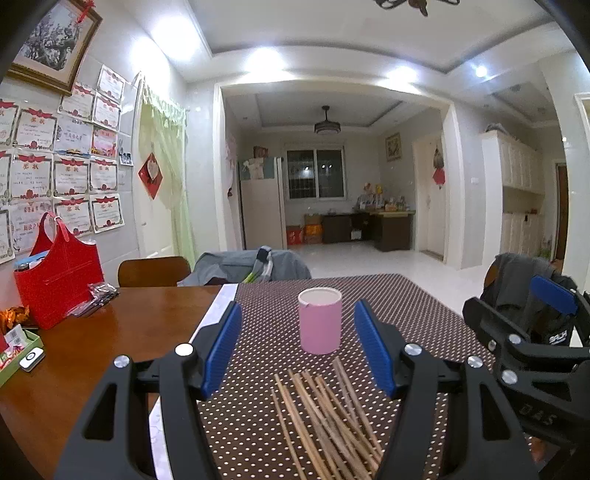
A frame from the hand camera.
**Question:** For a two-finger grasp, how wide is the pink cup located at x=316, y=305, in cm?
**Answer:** About 7.3 centimetres.

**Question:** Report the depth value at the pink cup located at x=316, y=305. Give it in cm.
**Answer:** About 36.3 centimetres.

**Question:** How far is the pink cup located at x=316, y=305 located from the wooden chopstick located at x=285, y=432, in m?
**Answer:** Straight line: 0.207 metres.

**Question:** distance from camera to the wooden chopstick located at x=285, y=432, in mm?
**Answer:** Close to 223 millimetres.

